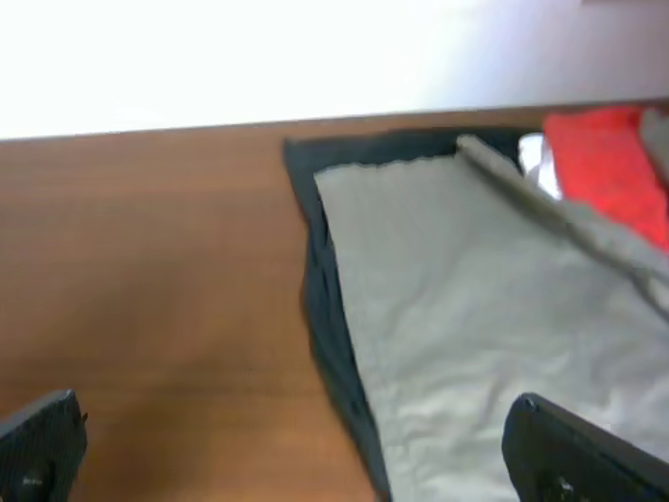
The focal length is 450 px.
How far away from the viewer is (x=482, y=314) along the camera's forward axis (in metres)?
0.383

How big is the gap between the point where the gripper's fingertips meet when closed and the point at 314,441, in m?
0.249

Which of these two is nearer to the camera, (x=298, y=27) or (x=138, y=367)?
(x=138, y=367)

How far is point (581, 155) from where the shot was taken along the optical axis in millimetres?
504

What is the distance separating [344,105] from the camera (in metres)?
0.625

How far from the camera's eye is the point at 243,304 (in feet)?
1.335

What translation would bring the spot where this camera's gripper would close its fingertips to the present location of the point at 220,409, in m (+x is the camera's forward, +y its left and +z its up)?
(0.243, 0.078, -0.086)

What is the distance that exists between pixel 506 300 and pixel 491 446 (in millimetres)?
133

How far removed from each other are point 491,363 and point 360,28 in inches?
16.62

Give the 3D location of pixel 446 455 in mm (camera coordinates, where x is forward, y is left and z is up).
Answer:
(297, -71, -131)

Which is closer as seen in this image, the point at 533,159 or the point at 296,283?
the point at 296,283

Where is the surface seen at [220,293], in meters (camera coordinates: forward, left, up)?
(0.416, 0.107, -0.040)

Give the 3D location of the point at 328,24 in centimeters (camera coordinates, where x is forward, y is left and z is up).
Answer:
(54.9, 0.8, 27.6)

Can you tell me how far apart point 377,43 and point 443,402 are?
1.448 ft

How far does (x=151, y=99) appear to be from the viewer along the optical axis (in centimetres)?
59.3

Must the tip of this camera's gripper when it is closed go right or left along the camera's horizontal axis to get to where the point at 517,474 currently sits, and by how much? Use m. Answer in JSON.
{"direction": "right", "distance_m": 0.046}

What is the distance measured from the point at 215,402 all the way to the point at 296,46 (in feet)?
1.433

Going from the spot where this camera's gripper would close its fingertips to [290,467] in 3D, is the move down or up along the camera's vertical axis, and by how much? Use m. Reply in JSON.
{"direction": "down", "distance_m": 0.115}

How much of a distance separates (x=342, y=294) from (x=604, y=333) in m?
0.204

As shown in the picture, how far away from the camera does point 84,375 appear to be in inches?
14.05

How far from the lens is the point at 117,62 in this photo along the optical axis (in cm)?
55.3

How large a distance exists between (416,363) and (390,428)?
59mm

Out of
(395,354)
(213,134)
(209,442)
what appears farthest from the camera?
(213,134)

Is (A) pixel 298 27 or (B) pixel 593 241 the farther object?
(A) pixel 298 27

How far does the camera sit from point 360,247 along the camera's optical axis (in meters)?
0.447

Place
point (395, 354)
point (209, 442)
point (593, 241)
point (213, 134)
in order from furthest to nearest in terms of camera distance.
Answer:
point (213, 134), point (593, 241), point (395, 354), point (209, 442)

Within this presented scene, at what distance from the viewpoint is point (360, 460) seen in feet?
1.025
